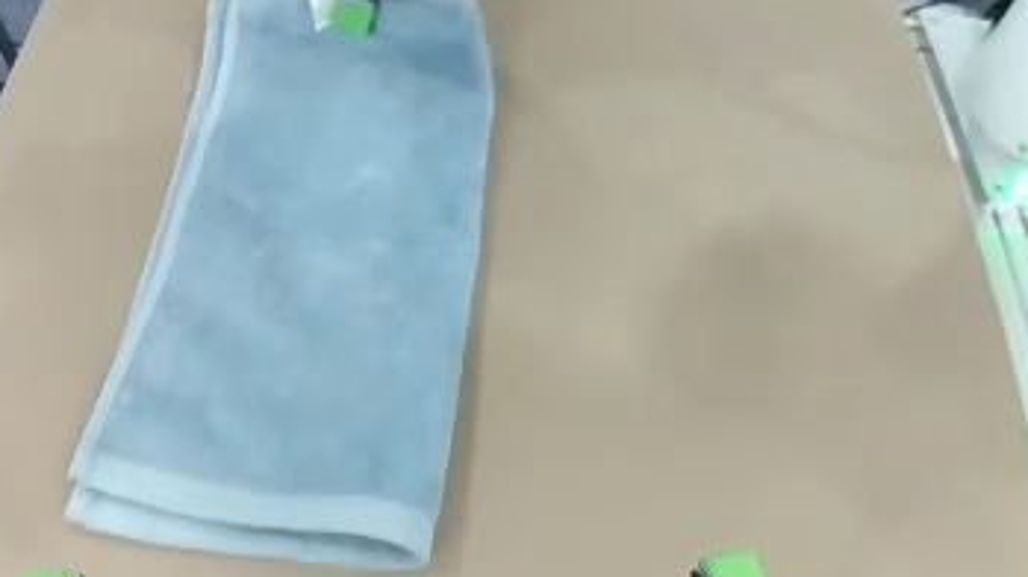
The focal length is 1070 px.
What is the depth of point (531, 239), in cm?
56.7
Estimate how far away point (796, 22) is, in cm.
68.5
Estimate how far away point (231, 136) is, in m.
0.599
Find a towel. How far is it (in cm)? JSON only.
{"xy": [278, 410], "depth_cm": 50.0}
